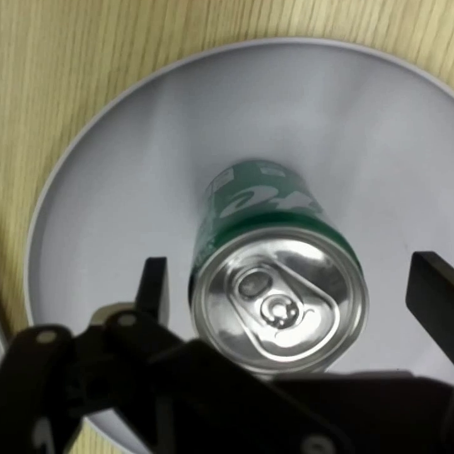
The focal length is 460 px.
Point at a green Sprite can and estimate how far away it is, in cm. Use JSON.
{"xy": [278, 285], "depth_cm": 14.0}
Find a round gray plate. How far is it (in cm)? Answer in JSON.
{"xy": [317, 104], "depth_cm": 22.2}
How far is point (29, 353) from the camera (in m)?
0.099
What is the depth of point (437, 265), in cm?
14.4
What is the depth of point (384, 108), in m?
0.221
